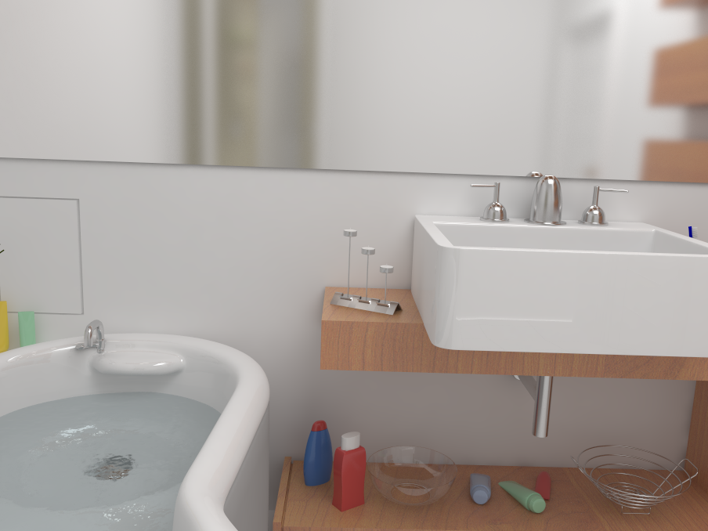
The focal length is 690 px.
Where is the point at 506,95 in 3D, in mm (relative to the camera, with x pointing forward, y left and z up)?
(1887, -414, 463)

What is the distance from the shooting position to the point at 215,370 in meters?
1.81

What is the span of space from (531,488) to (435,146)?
39.5 inches

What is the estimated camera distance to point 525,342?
4.79ft

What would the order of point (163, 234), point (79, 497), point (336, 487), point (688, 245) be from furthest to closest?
point (163, 234)
point (336, 487)
point (688, 245)
point (79, 497)

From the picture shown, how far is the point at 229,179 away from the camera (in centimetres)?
193

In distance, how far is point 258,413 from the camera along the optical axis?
1518 millimetres

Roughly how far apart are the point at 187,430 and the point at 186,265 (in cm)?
51

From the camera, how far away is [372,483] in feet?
6.10

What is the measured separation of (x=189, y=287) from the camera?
199 centimetres

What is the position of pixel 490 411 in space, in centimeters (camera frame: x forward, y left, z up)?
(208, -41, -44)

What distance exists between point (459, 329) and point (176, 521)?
67 centimetres

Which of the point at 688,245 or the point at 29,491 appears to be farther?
the point at 688,245

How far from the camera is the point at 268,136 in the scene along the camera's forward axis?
1.90m

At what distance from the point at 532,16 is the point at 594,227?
1.92 feet

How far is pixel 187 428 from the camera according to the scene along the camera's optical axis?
1674mm

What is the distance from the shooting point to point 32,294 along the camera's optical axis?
199cm

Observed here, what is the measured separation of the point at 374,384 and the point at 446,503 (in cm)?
39

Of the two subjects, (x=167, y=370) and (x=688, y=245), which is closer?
(x=688, y=245)

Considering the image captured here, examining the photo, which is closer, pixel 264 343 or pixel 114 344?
pixel 114 344

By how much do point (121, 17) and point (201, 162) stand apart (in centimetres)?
43

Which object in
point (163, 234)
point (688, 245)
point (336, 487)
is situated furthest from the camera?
point (163, 234)

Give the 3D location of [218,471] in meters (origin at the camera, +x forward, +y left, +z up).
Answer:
(1.22, 0.24, -0.36)
